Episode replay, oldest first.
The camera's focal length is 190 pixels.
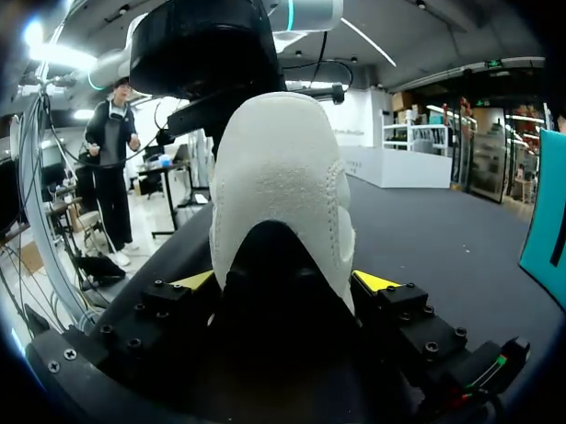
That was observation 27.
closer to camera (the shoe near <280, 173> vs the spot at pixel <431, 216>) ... the shoe near <280, 173>
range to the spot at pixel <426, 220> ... 0.239 meters
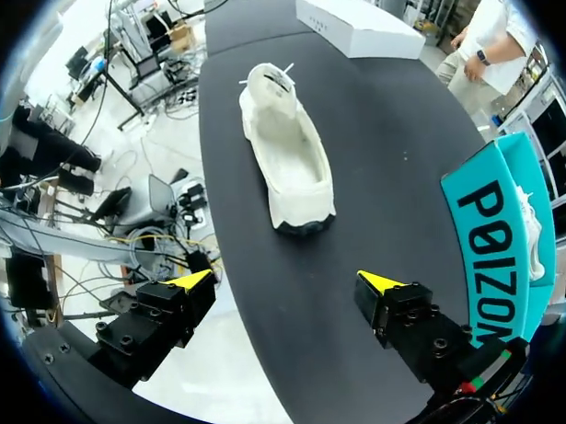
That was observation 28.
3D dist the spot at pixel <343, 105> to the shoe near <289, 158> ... 0.186 meters
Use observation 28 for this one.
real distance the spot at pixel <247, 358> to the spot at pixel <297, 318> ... 0.956 meters
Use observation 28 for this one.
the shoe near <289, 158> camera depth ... 0.273 meters
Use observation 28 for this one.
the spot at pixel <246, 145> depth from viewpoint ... 0.325 meters
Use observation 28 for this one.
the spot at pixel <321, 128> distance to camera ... 0.322 meters
